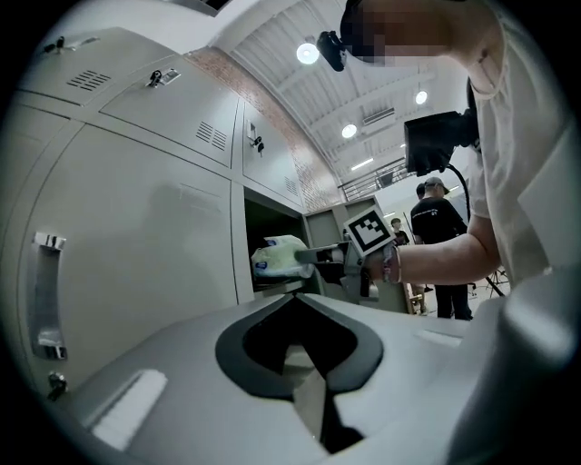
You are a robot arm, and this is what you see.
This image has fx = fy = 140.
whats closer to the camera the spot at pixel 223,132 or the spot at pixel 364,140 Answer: The spot at pixel 223,132
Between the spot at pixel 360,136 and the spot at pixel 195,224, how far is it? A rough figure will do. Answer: 562 centimeters
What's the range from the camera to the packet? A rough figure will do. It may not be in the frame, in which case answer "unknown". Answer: 31 centimeters
